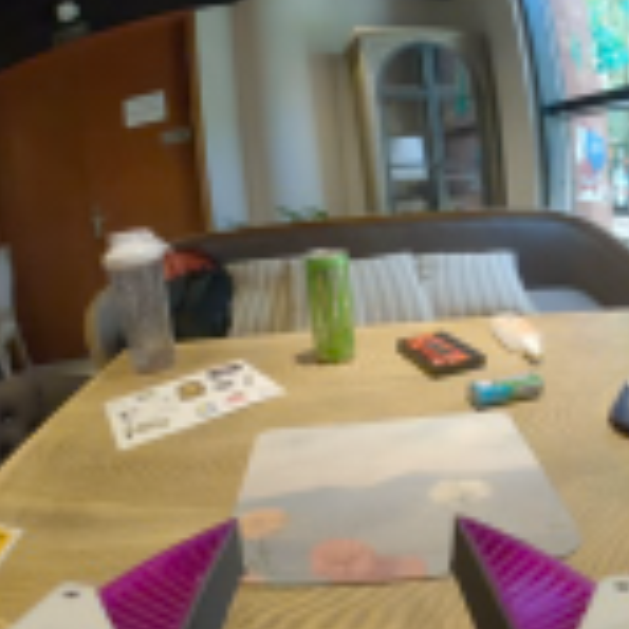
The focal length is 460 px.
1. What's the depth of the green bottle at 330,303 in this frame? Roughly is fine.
62 cm.
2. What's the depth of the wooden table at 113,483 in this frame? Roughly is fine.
40 cm.
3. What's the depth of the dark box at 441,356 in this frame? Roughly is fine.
58 cm.
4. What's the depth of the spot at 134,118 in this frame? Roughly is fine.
293 cm.
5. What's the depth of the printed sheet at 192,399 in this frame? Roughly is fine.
57 cm.
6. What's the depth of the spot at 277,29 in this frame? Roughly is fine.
271 cm.
